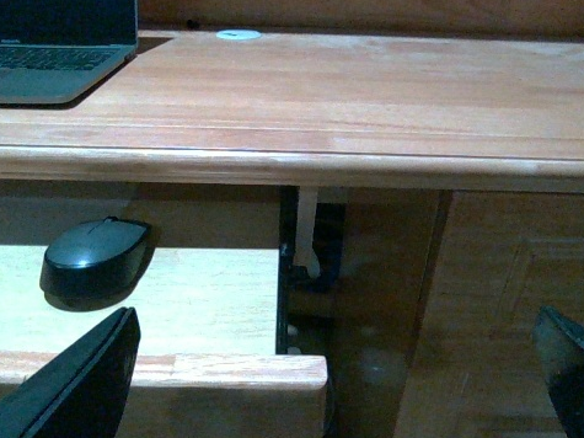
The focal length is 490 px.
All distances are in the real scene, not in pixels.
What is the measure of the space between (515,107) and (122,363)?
44.2 centimetres

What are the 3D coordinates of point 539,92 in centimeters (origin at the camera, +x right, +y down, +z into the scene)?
(24.9, -12.7, 49.2)

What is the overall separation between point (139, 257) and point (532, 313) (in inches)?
12.72

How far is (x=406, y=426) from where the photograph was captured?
1.675 feet

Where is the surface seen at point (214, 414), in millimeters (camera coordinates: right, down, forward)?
(-38, 95, 238)

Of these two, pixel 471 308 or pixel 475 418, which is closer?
pixel 471 308

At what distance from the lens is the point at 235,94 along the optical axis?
1.466 feet

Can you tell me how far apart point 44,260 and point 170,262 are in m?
0.082

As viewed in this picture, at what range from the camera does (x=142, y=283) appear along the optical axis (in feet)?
1.091

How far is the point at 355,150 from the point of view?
34.1 cm

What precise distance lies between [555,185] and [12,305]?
1.225 ft

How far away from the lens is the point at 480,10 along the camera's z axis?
2.554 feet

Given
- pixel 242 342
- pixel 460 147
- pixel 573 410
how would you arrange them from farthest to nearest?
1. pixel 460 147
2. pixel 242 342
3. pixel 573 410

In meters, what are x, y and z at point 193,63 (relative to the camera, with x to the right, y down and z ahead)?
(-0.111, -0.175, 0.546)

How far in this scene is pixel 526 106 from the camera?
449 mm

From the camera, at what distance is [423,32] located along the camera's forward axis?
75.7 centimetres

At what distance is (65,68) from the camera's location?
1.585ft

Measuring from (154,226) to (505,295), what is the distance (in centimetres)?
29.2

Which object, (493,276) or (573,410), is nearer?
(573,410)

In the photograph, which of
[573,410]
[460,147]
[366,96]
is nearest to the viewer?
[573,410]

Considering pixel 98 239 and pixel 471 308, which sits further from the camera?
pixel 471 308

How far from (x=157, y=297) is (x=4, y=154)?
145mm

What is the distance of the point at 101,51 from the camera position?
0.551 meters
